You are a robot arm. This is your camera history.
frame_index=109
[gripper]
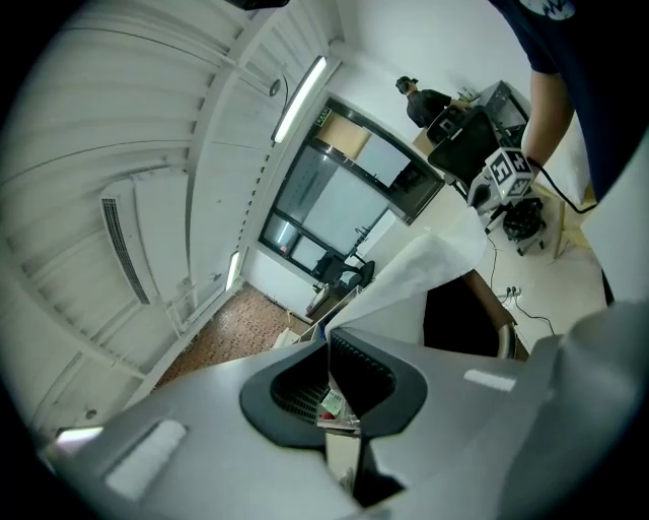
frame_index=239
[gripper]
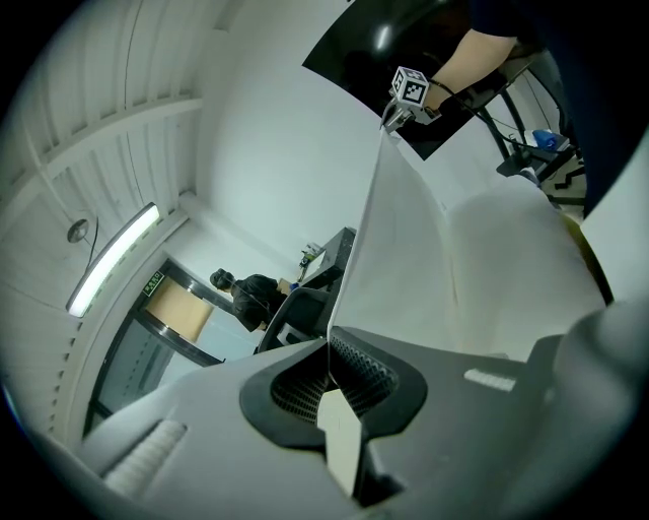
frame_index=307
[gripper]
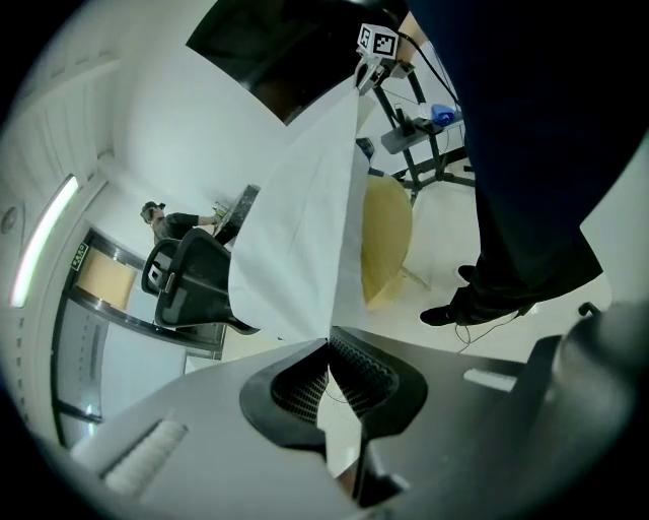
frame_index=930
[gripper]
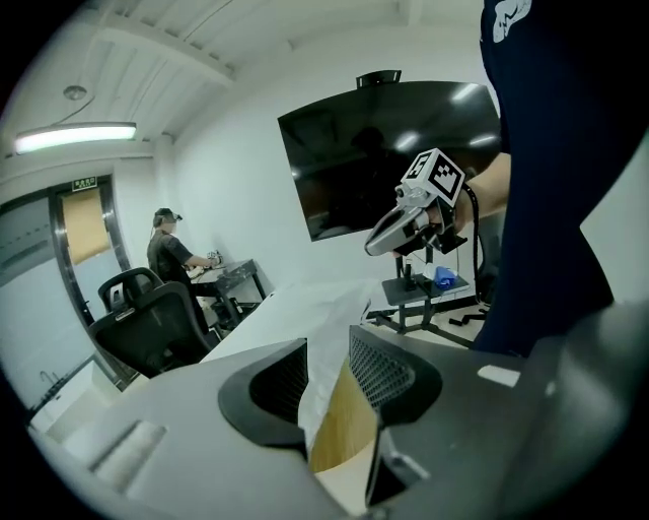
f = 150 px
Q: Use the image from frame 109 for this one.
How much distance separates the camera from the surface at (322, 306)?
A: 256 cm
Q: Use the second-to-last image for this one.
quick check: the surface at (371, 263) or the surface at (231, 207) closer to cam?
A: the surface at (371, 263)
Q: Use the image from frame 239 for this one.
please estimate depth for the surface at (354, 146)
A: 99 cm
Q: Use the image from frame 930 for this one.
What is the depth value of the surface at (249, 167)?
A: 123 cm
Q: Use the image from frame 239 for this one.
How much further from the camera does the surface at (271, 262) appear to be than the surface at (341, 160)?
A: 99 cm
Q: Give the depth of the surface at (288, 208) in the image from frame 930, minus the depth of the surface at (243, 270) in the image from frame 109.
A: -284 cm
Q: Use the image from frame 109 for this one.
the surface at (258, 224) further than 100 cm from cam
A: yes
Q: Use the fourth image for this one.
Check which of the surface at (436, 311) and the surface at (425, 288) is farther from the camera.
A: the surface at (436, 311)
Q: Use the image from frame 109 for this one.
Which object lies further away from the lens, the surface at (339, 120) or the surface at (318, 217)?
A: the surface at (318, 217)
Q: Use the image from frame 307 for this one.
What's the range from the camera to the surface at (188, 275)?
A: 56 cm
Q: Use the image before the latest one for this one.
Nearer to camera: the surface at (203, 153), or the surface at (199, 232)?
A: the surface at (199, 232)
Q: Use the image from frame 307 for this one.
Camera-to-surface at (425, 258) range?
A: 89 cm
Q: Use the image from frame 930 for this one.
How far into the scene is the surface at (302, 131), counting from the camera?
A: 64 cm
